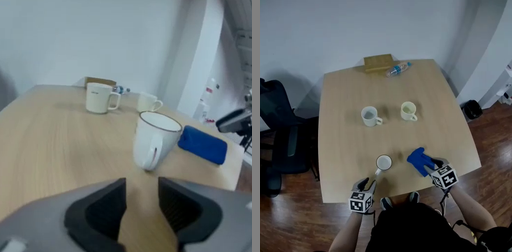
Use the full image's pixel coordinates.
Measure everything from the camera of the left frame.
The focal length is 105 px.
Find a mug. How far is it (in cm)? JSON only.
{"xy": [154, 140], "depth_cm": 15.3}
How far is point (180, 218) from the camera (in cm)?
6.8
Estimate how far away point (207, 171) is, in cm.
22.9
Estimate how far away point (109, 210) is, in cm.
7.2
